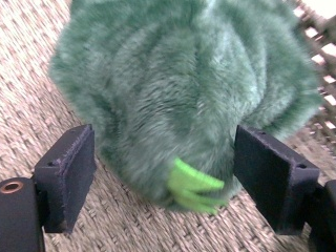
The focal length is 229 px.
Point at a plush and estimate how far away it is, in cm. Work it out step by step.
Position in the image: (184, 89)
Opposite edges: (75, 107), (317, 107)
Size in the image = 317 - 75 = 242 px
Real size ≈ 12.7 cm
Depth = focal length × real size / size in the image = 229 × 12.7 / 242 = 12.0 cm
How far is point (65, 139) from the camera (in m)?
0.084
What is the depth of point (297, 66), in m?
0.114
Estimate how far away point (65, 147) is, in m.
0.079
